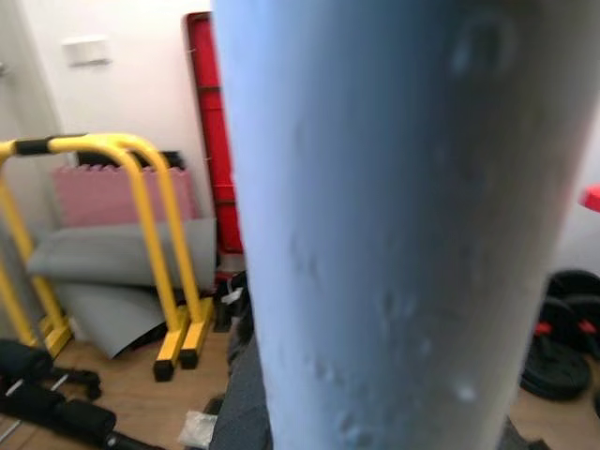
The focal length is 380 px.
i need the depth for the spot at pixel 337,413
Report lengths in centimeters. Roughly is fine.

That's 6 cm.

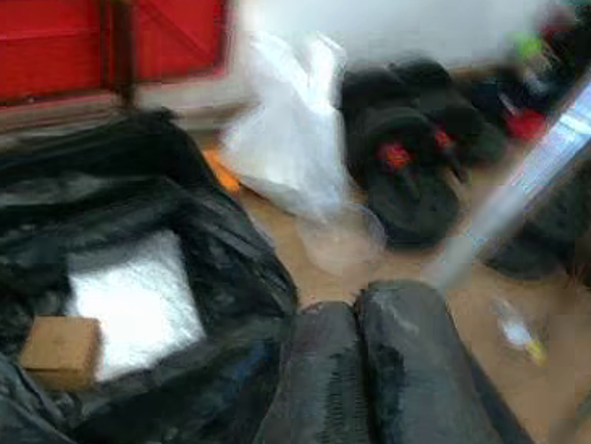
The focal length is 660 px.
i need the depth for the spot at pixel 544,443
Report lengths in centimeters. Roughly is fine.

That's 99 cm.

